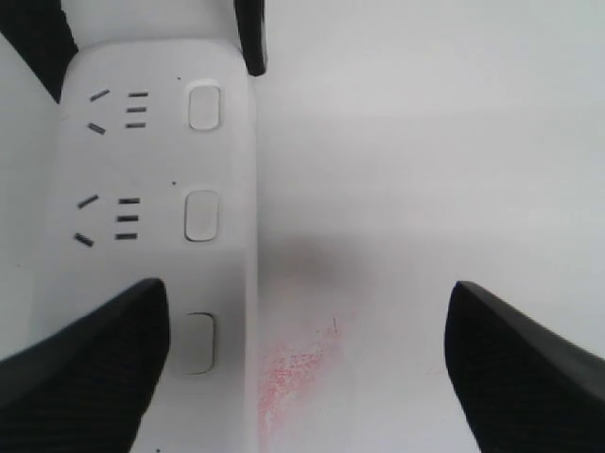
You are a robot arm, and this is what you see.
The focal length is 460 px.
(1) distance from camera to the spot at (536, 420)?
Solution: 8.0 cm
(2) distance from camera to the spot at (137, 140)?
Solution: 17.0 cm
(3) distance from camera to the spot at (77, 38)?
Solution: 21.9 cm
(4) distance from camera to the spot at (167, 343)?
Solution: 12.3 cm
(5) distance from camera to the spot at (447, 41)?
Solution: 21.0 cm
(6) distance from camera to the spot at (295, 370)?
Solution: 17.3 cm
